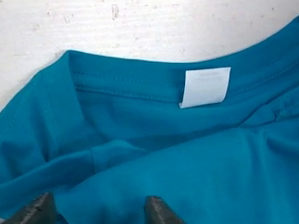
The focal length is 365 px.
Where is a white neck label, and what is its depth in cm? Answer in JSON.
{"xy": [204, 88], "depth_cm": 19.9}
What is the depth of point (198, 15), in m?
0.212
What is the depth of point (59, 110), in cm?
18.2
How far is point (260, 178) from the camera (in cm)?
18.3
